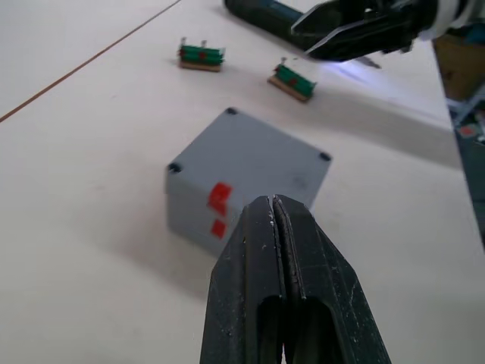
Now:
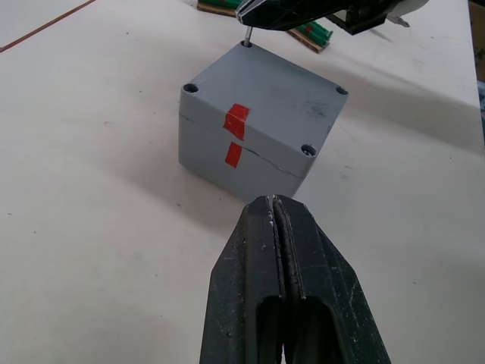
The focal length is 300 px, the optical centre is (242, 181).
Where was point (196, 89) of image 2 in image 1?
[180, 169]
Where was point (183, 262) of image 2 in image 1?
[175, 341]
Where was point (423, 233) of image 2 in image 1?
[414, 285]
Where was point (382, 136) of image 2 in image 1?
[367, 184]
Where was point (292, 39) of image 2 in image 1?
[278, 91]
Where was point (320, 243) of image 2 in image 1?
on the gripper
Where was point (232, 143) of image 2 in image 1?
[216, 219]
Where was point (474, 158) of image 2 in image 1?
[457, 199]
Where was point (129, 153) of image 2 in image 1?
[118, 225]
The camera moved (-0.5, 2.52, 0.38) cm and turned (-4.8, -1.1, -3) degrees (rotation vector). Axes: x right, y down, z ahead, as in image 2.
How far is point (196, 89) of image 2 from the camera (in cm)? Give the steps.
Same point in image 1: (180, 169)
Lens distortion: small
With the camera's turn undone = (180, 169) rotated by (4.8, 1.1, 3) degrees = (187, 141)
Shift in y = 141 - 89 = 52 px
Pixels from centre = 141 - 181 = -40 px
Depth = (focal length · move down - pixels from centre · move ahead) / shift = (300 · 2.52 - (-40) · 0.38) / 52 = (756 - (-15.2)) / 52 = 771.2 / 52 = 14.8 cm
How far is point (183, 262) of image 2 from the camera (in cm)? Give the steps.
Same point in image 1: (175, 341)
Lens distortion: small
With the camera's turn undone = (175, 341) rotated by (4.8, 1.1, 3) degrees = (176, 306)
Shift in y = 306 - 262 = 44 px
Pixels from centre = 306 - 181 = 125 px
Depth = (focal length · move down - pixels from centre · move ahead) / shift = (300 · 2.52 - 125 · 0.38) / 44 = (756 - 47.5) / 44 = 708.5 / 44 = 16.1 cm
